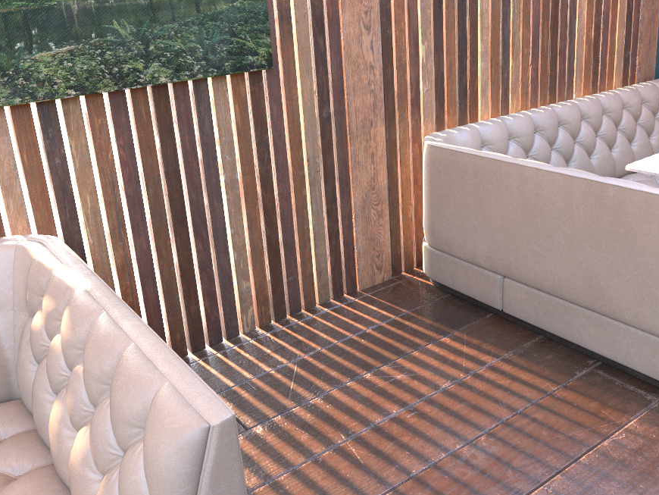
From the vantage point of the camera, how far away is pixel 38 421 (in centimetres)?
230

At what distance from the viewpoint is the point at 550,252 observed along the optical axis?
3100 millimetres

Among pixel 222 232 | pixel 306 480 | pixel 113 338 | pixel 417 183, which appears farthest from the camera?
pixel 417 183

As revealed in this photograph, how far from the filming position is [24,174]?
2733 mm

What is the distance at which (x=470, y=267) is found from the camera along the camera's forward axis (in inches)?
141

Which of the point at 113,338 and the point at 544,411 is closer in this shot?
the point at 113,338

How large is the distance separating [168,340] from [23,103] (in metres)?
1.33

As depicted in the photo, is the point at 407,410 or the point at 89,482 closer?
the point at 89,482

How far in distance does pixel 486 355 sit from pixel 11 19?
97.2 inches

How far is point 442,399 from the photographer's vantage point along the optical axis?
114 inches

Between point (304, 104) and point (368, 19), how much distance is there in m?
0.58

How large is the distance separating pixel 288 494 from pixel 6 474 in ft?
3.05

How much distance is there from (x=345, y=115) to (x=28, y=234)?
1.66 m

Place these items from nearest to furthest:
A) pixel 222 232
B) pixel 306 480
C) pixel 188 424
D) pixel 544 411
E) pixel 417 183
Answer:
pixel 188 424, pixel 306 480, pixel 544 411, pixel 222 232, pixel 417 183

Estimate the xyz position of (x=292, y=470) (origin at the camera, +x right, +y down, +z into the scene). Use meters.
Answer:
(-0.14, 0.83, 2.58)

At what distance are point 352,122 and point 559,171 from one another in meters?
1.15

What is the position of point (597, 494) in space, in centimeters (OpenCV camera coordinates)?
(92, 84, 233)

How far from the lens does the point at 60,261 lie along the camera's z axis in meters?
2.38

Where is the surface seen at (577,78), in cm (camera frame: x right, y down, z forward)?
(175, -119, 461)

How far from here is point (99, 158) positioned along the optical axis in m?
2.88

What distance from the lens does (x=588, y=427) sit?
8.72ft

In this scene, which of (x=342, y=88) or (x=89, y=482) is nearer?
(x=89, y=482)

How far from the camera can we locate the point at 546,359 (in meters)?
3.12
